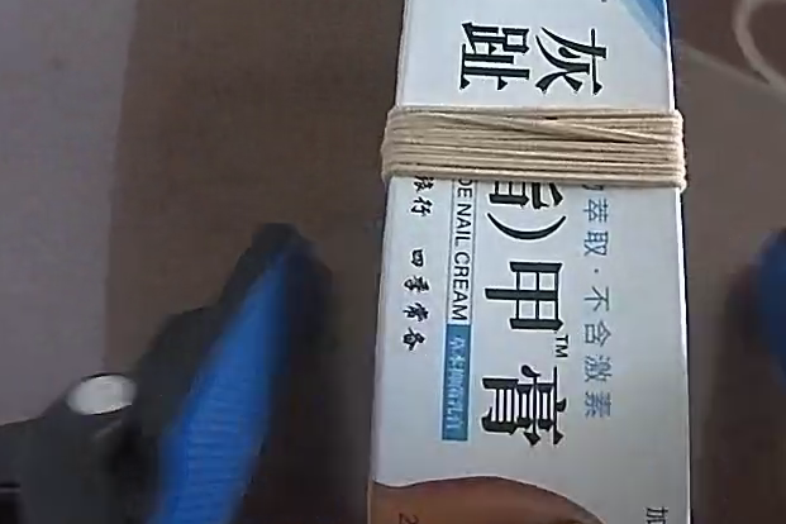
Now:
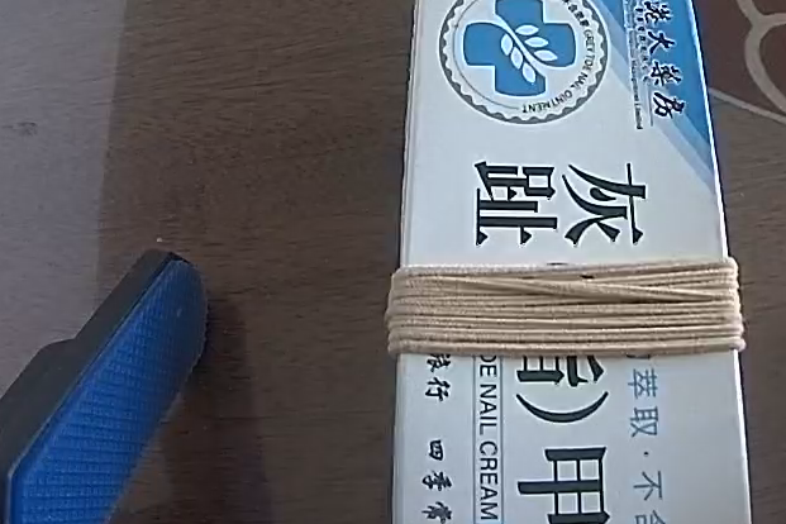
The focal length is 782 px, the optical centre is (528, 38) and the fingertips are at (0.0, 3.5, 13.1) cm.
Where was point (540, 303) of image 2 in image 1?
[511, 137]
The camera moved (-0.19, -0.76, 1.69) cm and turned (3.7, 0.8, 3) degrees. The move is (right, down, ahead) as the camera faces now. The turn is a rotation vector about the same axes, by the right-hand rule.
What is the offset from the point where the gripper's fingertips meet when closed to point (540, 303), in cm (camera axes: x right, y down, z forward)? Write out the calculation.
Match in image 1: (511, 137)
Lens distortion: too large to triangulate
Depth ≈ 8.8 cm
Right of the camera = (x - centre x) × depth / focal length = (540 - 528) × 8.8 / 782 = 0.1 cm
Down from the camera = (y - centre y) × depth / focal length = (303 - 38) × 8.8 / 782 = 3.0 cm
Offset = (right, down, depth) - fingertips = (0.1, 3.0, 8.8) - (0.0, 3.5, 13.1) = (0.1, -0.5, -4.3) cm
Between the fingers? maybe
